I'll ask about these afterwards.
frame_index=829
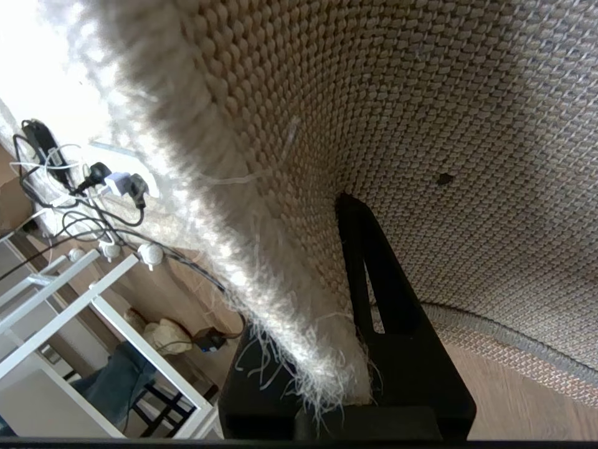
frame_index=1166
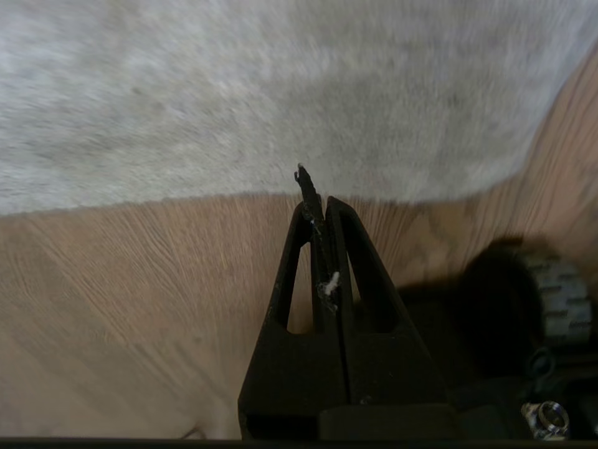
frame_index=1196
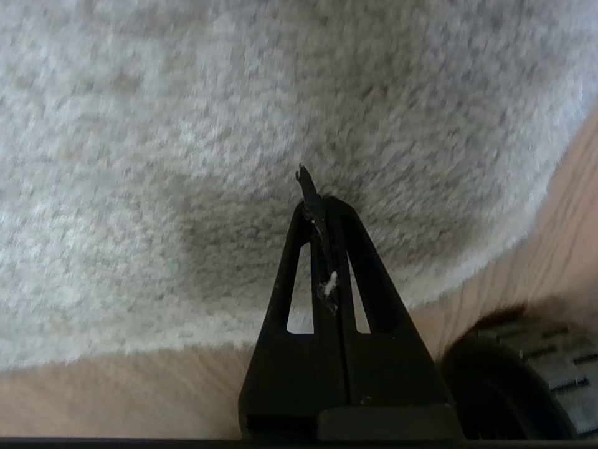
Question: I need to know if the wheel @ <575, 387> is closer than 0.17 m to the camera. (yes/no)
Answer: no

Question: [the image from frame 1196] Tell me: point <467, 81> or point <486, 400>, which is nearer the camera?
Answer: point <467, 81>

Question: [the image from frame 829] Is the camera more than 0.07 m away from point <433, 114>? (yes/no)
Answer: yes

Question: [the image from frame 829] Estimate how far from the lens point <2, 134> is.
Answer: 0.893 m

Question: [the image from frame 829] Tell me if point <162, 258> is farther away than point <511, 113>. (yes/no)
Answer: yes

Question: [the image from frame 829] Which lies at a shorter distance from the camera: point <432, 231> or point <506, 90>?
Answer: point <506, 90>

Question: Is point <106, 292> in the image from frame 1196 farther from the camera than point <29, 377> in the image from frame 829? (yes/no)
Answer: no

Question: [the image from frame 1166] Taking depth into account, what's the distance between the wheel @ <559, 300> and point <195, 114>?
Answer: 0.379 m

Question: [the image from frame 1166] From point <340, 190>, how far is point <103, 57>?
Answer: 0.223 m

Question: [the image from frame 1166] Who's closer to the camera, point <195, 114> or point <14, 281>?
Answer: point <195, 114>

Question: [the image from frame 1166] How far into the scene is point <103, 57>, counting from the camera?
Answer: 0.270 m

